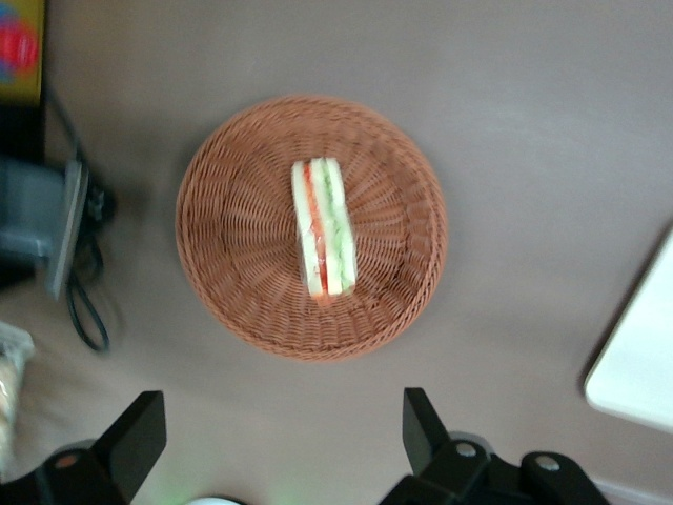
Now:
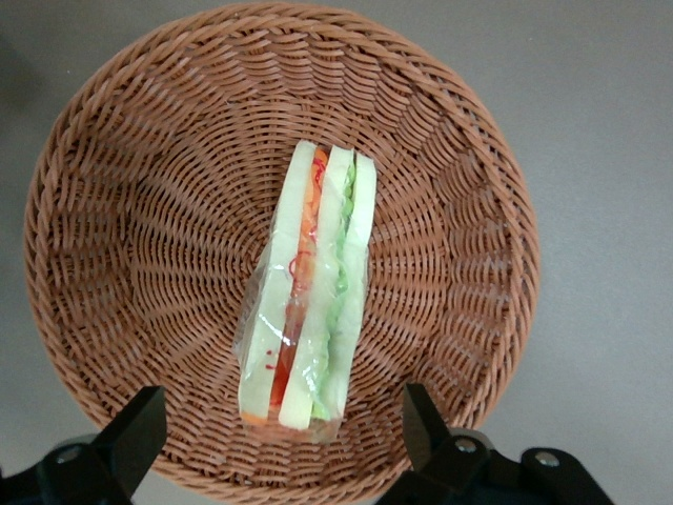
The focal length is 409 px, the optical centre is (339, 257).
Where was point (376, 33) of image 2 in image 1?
[309, 98]
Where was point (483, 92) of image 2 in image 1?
[383, 91]
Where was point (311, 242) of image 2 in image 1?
[317, 213]
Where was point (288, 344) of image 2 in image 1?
[322, 261]
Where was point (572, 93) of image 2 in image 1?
[433, 71]
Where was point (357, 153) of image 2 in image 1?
[325, 157]
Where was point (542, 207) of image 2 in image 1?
[442, 142]
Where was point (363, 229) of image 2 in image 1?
[340, 198]
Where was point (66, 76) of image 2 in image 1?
[162, 172]
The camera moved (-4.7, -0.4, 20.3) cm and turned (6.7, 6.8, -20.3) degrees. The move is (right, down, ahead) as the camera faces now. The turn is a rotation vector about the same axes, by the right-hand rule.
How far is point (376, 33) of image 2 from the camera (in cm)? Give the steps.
Same point in image 1: (309, 98)
Lens distortion: small
With the camera's turn undone = (309, 98) rotated by (-6.7, -6.8, 20.3) degrees = (310, 140)
Shift in y = 140 − 33 = 107 px
Pixels from centre = 140 − 257 = -117 px
Depth = (focal length × move down − pixels from centre × move ahead) / shift = (409 × (-0.4) − (-117) × 20.3) / 107 = (-163.6 − (-2375.1)) / 107 = 2211.5 / 107 = 20.7 cm
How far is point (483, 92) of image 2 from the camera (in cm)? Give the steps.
Same point in image 1: (383, 91)
Lens distortion: small
With the camera's turn undone = (383, 91) rotated by (-6.7, -6.8, 20.3) degrees = (378, 161)
Shift in x = 378 − 483 = -105 px
Pixels from centre = 378 − 339 = 39 px
Depth = (focal length × move right − pixels from centre × move ahead) / shift = (409 × (-4.7) − 39 × 20.3) / (-105) = (-1922.3 − 791.7) / (-105) = -2714 / (-105) = 25.8 cm
